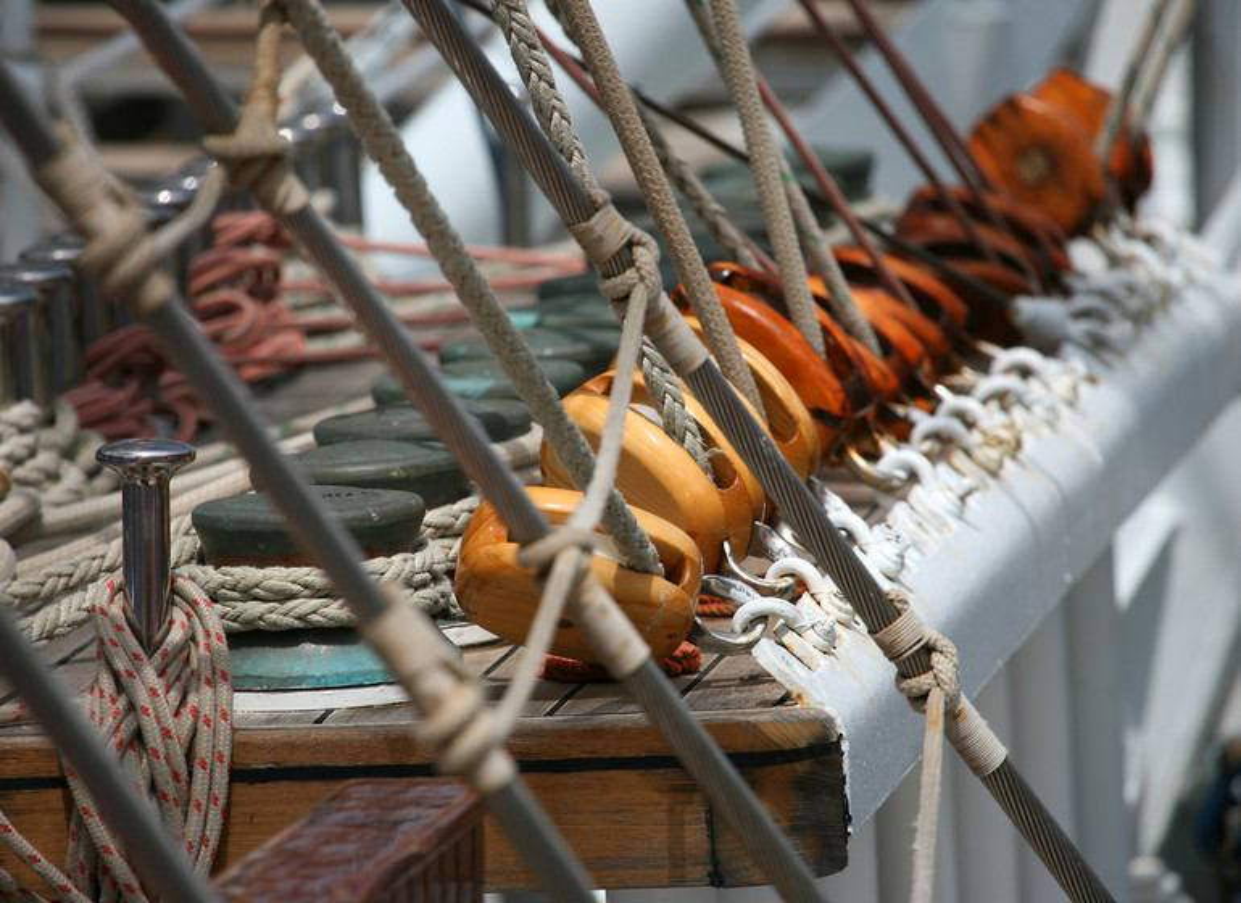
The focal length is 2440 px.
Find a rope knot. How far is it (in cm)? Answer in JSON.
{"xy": [913, 644], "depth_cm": 150.5}
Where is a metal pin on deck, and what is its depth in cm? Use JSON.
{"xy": [147, 524], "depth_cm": 147.2}
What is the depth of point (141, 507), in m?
1.473
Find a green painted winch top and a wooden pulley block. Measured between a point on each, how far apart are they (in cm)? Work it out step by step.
Green painted winch top: at (278, 545), depth: about 154.6 cm
Wooden pulley block: at (629, 587), depth: about 147.2 cm
Difference across the image: about 22.3 cm
Depth difference = 154.6 - 147.2 = 7.4 cm
Total distance = sqrt(difference across the image^2 + depth difference^2) = sqrt(22.3^2 + 7.4^2) = 23.5 cm
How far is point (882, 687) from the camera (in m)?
1.550
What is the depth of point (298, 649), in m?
1.523
